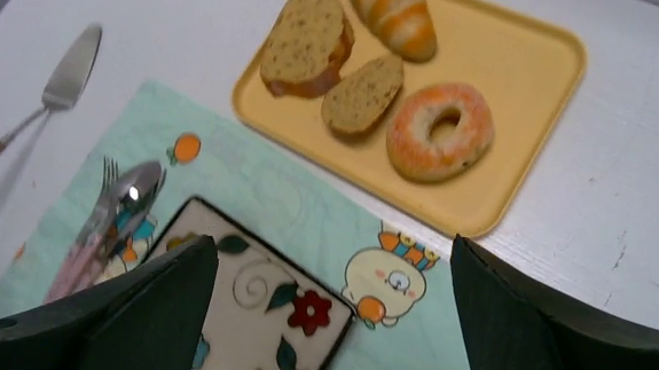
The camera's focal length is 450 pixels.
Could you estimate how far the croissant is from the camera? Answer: 0.436 m.
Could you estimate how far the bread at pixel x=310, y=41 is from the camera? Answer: 0.458 m.
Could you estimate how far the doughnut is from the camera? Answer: 0.388 m.
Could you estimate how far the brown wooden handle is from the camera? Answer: 0.559 m.
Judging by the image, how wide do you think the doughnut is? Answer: 0.095 m.
